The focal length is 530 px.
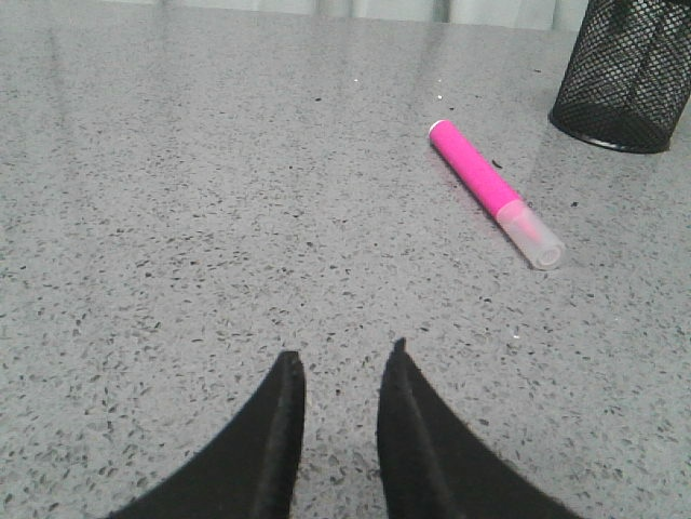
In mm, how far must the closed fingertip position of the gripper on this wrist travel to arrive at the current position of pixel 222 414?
59

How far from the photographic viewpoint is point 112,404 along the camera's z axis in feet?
0.516

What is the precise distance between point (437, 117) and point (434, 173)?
0.278 ft

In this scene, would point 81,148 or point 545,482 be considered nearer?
point 545,482

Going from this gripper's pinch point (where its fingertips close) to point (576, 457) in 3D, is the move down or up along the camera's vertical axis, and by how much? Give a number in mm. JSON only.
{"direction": "down", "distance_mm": 32}

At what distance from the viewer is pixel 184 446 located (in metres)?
0.149

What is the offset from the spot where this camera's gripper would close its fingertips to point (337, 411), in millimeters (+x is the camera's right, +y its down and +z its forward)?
(-2, 20, 47)

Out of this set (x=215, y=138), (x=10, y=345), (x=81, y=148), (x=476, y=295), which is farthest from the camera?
(x=215, y=138)

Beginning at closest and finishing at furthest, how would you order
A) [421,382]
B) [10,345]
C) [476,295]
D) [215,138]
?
1. [421,382]
2. [10,345]
3. [476,295]
4. [215,138]

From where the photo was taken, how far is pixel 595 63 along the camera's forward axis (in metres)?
0.339

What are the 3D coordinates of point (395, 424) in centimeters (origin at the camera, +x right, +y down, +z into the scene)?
(1.0, 3.6, 10.3)

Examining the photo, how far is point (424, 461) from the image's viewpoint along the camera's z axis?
0.084 metres

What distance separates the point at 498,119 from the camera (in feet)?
1.230

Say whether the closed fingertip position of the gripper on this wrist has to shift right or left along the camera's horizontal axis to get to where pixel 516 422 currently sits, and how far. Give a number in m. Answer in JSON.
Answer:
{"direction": "right", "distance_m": 0.054}

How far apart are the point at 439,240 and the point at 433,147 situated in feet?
0.328

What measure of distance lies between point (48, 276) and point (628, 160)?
32.6cm

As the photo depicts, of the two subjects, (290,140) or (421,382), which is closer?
(421,382)

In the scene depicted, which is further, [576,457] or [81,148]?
[81,148]

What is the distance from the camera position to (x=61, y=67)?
368 mm

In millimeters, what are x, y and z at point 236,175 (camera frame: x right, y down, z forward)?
(-56, -32, 273)

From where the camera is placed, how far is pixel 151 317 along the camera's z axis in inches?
7.37

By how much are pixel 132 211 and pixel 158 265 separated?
42 millimetres

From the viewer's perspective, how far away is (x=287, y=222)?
0.801 feet

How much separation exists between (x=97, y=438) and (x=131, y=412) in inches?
0.43

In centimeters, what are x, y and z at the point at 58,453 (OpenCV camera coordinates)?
(-7.7, 5.8, 14.4)

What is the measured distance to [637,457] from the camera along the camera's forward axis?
161 mm

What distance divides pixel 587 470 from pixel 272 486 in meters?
0.114
